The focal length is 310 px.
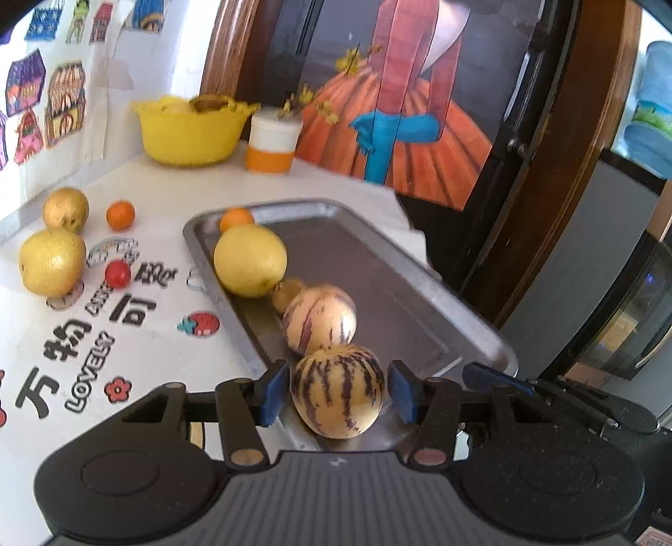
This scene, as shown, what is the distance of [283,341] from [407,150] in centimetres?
76.8

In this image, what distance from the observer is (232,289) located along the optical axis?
0.737 ft

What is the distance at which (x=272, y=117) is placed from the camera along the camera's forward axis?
41.5cm

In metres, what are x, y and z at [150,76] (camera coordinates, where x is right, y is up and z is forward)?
(-0.329, 0.377, 0.371)

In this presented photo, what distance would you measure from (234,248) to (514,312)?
2.732 feet

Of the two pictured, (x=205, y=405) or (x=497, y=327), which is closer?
(x=205, y=405)

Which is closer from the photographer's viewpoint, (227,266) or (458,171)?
(227,266)

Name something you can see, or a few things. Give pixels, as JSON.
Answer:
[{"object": "small brown kiwi", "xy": [287, 294]}]

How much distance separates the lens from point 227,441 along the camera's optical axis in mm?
65

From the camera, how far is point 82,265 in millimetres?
183

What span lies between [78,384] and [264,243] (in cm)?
16.6

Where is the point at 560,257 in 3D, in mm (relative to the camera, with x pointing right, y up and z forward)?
(567, 88, 645)

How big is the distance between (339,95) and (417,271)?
62.8 cm

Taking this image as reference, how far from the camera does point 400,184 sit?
871mm

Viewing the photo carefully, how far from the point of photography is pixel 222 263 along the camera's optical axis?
22.0 centimetres

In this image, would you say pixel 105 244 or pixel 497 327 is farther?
pixel 497 327

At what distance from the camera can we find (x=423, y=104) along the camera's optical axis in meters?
0.717

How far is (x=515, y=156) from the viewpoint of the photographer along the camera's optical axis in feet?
2.679
